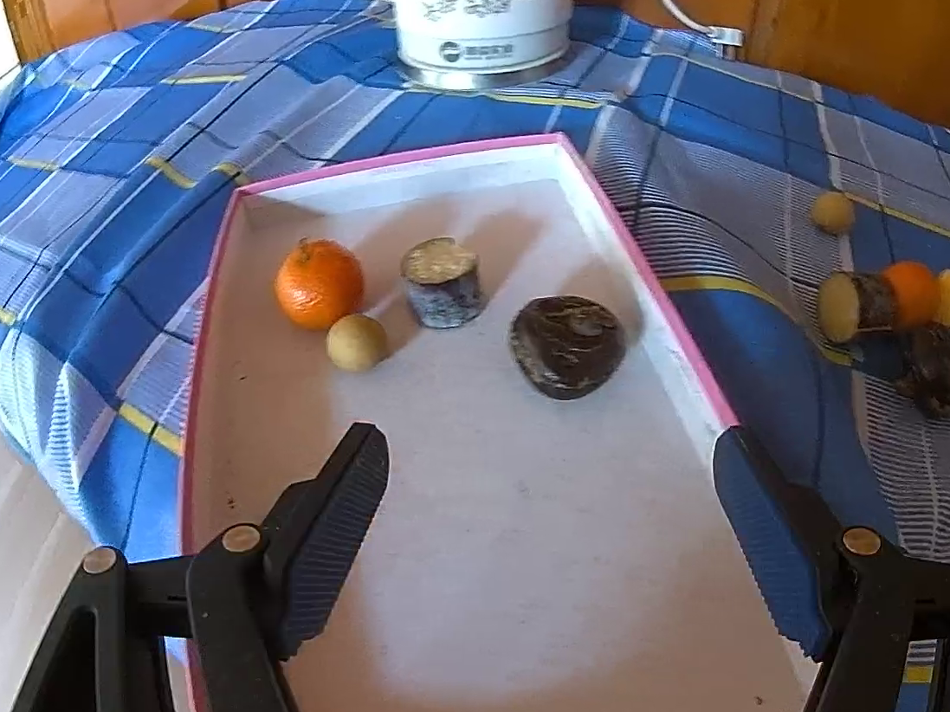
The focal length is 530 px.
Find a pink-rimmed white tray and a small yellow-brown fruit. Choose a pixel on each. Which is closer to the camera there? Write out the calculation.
Pink-rimmed white tray: pixel (551, 627), depth ≈ 14.6 cm
Small yellow-brown fruit: pixel (358, 346), depth ≈ 19.7 cm
Comparison: 14.6 < 19.7
Closer: pink-rimmed white tray
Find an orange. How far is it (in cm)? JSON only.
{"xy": [319, 287], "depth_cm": 20.6}
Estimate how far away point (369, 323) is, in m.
0.204
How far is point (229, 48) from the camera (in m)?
0.502
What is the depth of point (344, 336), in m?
0.197
